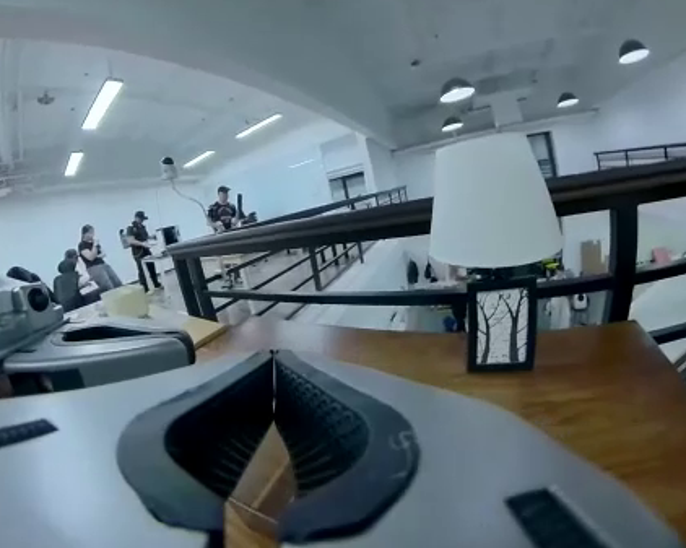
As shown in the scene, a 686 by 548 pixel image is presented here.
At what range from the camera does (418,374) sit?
0.431 meters

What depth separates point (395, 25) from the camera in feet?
7.376

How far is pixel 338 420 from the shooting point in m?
0.074

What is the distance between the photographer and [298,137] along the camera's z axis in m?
4.607

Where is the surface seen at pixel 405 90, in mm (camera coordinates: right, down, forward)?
(1374, -3373, 3995)

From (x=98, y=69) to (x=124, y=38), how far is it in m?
2.311

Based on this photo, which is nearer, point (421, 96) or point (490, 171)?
point (490, 171)

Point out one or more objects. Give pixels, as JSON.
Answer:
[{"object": "holder", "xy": [256, 501]}]

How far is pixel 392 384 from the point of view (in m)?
0.089

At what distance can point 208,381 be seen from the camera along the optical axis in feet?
0.247

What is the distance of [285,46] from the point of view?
1617 millimetres

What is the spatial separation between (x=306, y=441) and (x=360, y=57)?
411.4cm

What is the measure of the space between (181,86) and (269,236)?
12.304 ft

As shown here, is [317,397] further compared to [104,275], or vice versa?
[104,275]

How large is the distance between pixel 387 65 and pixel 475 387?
436.9 cm

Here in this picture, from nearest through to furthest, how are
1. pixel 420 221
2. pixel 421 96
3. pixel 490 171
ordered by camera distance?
pixel 490 171, pixel 420 221, pixel 421 96

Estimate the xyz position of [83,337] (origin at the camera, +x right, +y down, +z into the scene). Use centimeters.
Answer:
(-15.7, 4.8, 10.0)

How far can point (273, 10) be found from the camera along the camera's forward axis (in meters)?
1.396
